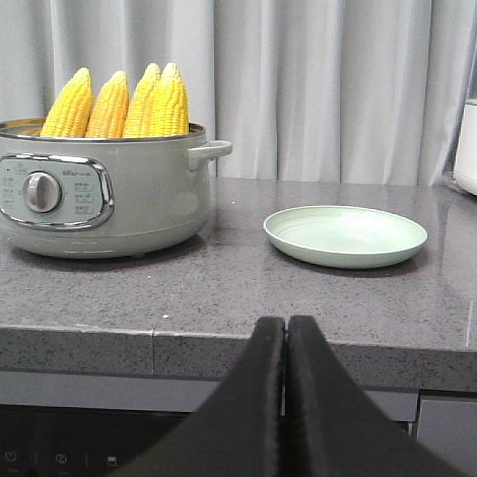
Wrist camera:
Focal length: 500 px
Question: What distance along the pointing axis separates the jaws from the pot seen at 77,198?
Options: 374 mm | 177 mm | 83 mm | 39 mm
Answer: 374 mm

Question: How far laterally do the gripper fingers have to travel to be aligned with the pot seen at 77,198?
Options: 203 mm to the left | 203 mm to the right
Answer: 203 mm to the left

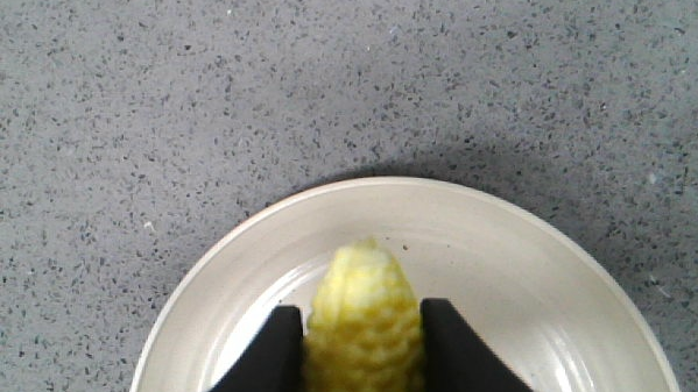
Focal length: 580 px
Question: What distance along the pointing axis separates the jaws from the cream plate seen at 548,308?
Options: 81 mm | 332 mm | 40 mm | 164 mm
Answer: 81 mm

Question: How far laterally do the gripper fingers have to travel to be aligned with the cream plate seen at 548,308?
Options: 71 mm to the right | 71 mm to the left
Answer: 71 mm to the right

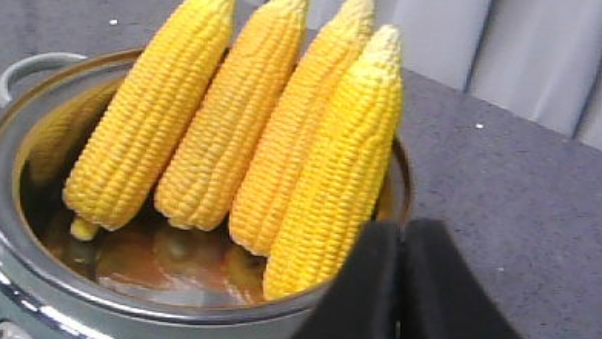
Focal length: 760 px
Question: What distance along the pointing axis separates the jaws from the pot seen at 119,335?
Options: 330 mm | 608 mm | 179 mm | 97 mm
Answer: 179 mm

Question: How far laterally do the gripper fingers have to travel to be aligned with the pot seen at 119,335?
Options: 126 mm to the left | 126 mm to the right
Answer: 126 mm to the left

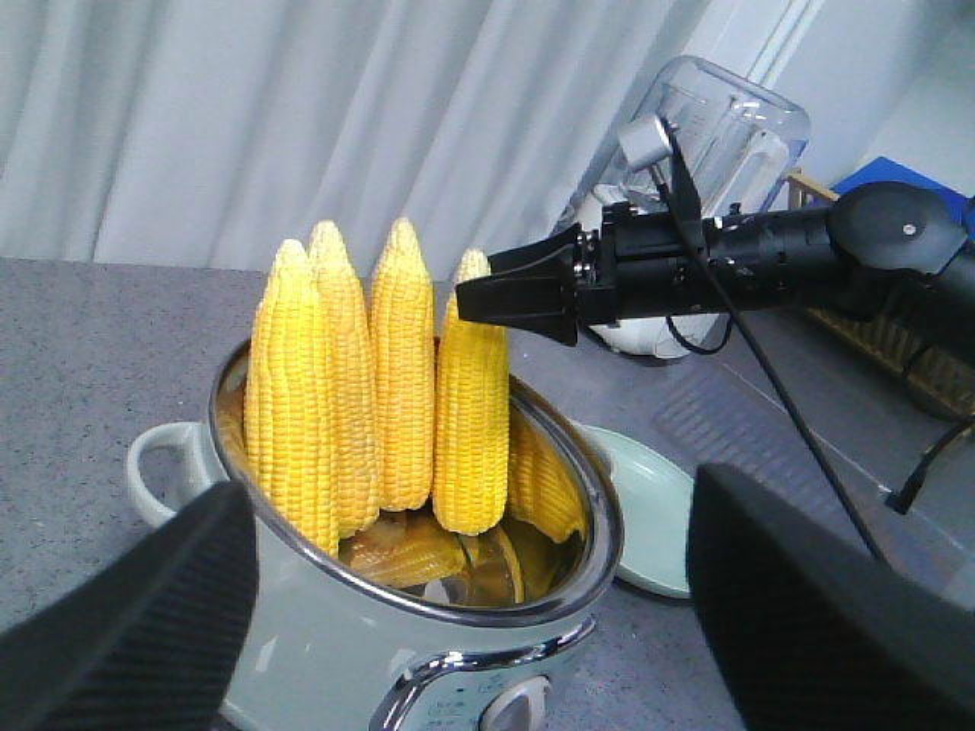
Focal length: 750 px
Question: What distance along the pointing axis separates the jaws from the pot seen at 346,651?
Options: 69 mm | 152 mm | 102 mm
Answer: 152 mm

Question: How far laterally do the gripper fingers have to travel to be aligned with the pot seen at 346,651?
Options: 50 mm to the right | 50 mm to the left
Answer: 50 mm to the left

